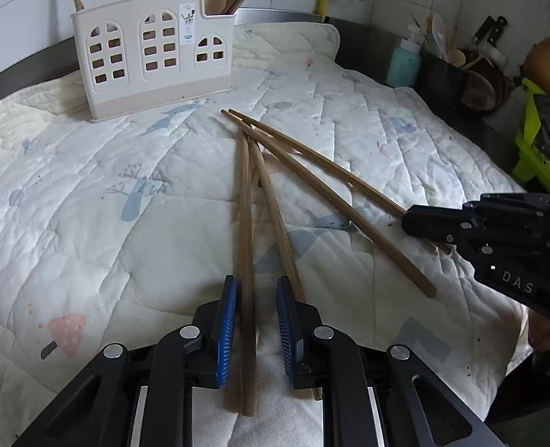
what is distance of the quilted mat located at (50, 221) to the camera
Give it in cm.
13.1
which is deeper the teal bottle located at (403, 63) or the cream utensil caddy located at (157, 65)
teal bottle
How far into the scene is pixel (103, 157), counting from the camera (cm)?
18.4
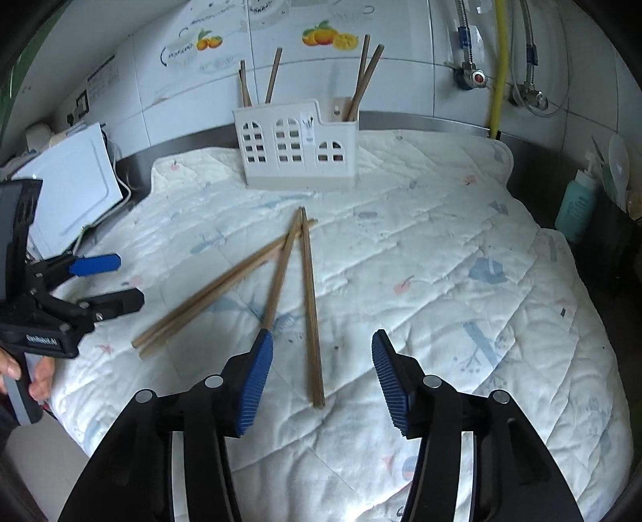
what is distance of pixel (233, 95) to the camera
Give it in cm.
37.9
which is deeper pixel (279, 372) or pixel (347, 195)
pixel (347, 195)
How far into the scene is pixel (428, 398), counting from the camera (cm)?
6.9
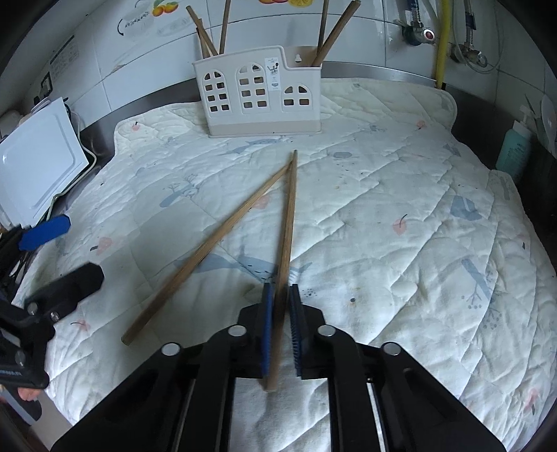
what is distance of the cream utensil holder located at (259, 91) to the camera
Give it in cm.
25.7
which is deeper pixel (344, 172) or the mat located at (400, 194)
pixel (344, 172)
How far into the scene is pixel (336, 296), counting from the camera (cm)?
12.3
